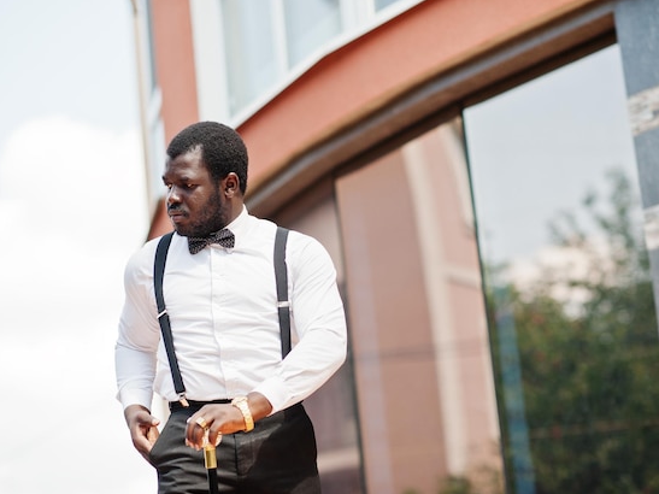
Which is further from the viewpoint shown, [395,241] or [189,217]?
[395,241]

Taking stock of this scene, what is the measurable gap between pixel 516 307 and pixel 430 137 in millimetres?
1957

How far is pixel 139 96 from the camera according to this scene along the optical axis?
1250 centimetres

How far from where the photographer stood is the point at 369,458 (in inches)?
376

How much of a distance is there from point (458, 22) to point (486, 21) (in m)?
0.21

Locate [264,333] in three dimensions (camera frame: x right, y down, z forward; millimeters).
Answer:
(-181, 239, 3424)

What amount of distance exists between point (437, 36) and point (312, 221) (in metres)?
2.28

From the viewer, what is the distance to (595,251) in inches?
402

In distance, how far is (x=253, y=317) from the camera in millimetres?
3421

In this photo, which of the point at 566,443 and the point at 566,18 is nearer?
the point at 566,18

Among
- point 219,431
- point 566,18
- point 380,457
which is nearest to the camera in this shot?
point 219,431

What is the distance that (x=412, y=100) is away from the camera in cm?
812

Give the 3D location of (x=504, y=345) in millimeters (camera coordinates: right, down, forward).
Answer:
(1275, 717, 9005)

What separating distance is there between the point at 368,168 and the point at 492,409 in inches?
113

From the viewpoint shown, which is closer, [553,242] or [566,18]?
[566,18]

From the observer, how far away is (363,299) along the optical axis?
9781 mm

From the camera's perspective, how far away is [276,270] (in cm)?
349

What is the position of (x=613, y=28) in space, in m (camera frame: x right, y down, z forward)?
(1.66, -1.28, 7.22)

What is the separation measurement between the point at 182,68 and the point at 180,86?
15cm

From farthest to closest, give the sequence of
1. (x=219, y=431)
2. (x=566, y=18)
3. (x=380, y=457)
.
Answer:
(x=380, y=457) > (x=566, y=18) > (x=219, y=431)

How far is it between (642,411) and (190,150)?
23.9 feet

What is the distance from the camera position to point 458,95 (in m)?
8.17

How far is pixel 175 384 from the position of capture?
11.2 feet
